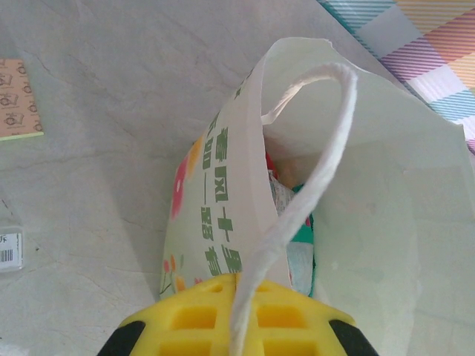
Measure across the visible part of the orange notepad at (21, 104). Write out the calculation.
True size: about 7.9 cm
Edges: (21, 60), (21, 137)
Size in the image = 137 - 60 = 77 px
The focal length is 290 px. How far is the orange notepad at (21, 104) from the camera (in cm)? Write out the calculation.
Depth = focal length * true size / size in the image = 290 * 7.9 / 77 = 29.8 cm
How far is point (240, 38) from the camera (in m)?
0.439
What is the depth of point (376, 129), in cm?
22.5
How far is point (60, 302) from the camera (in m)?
0.292
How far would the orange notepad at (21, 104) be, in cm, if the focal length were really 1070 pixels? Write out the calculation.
Depth = focal length * true size / size in the image = 1070 * 7.9 / 77 = 109.8 cm
